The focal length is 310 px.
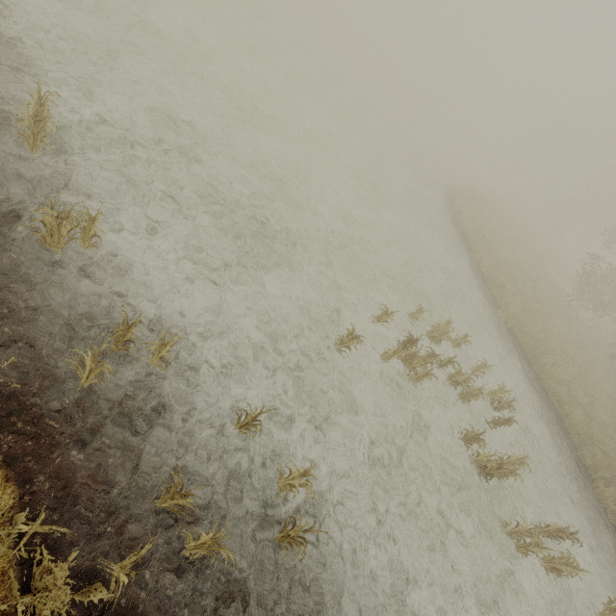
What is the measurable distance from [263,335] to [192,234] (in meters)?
2.18

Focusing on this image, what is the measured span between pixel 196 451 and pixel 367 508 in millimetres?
2791

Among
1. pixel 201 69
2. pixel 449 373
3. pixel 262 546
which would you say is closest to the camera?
pixel 262 546

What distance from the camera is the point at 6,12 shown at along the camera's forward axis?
17.6 ft

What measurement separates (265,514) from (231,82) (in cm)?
1176

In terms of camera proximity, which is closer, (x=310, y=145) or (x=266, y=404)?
(x=266, y=404)

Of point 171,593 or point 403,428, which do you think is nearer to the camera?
point 171,593

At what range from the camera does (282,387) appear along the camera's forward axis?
16.0 ft

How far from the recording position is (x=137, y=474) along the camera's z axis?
122 inches

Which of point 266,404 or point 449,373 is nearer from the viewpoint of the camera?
point 266,404

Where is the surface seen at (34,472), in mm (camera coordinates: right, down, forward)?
(-2374, 1423, 2670)

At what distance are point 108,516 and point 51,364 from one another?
159 cm

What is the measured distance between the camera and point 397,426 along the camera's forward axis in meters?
6.06

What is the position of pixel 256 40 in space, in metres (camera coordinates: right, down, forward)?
(-2.30, -11.92, 13.75)

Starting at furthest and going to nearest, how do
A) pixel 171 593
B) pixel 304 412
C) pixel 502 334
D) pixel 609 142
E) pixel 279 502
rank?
pixel 609 142 → pixel 502 334 → pixel 304 412 → pixel 279 502 → pixel 171 593

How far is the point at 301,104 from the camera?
12.9m

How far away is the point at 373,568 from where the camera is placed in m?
4.20

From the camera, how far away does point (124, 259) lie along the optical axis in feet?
14.2

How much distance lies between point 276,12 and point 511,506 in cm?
2709

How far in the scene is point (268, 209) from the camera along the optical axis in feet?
24.1

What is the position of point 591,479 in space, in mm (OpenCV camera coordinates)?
(8880, 5382, 9648)
